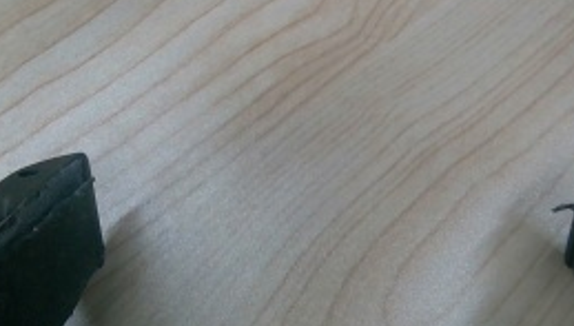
please estimate depth for the spot at pixel x=482, y=320
Tell me briefly. Around 3.8 inches.
Estimate the distance from the camera to the spot at pixel x=335, y=282. Tell me briefly. It's about 4.0 inches away.
Where along the depth axis is the spot at pixel x=431, y=151, counting from the camera? Tell me briefly. Depth: 4.4 inches.
What's the camera's distance to the spot at pixel x=116, y=218? Tell me briefly. 4.2 inches or so.
The spot at pixel x=561, y=316 farther than the spot at pixel x=32, y=320 by? Tell me briefly. The gap is 1.1 inches.
Give me the depth of the spot at pixel x=561, y=189. Tell me briefly. Roughly 4.2 inches from the viewpoint.
